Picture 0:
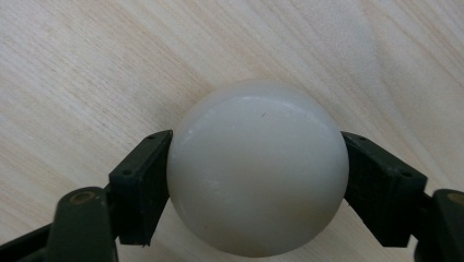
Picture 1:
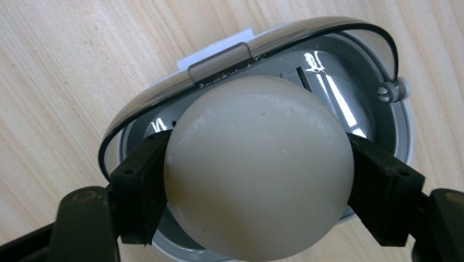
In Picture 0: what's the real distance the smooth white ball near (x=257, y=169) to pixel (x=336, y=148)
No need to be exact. Approx. 26mm.
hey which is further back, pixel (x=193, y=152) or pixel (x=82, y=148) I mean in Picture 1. Pixel (x=82, y=148).
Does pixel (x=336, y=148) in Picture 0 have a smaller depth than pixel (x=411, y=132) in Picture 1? Yes.
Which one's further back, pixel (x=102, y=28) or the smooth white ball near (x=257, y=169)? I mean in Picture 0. Pixel (x=102, y=28).
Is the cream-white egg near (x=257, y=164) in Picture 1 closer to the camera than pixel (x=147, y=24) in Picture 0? Yes.
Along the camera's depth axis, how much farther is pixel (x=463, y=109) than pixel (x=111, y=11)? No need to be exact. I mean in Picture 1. Approx. 24mm.
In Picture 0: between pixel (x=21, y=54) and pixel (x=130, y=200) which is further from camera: Pixel (x=21, y=54).
